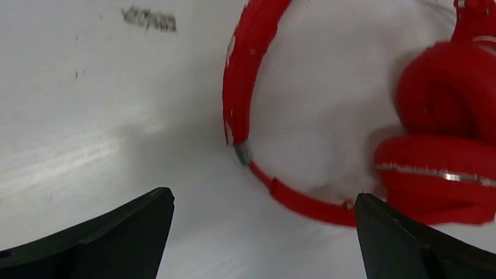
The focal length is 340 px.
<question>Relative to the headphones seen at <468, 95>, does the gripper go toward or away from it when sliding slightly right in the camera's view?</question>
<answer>toward</answer>
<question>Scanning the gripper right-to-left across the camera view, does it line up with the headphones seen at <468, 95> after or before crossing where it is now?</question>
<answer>before</answer>
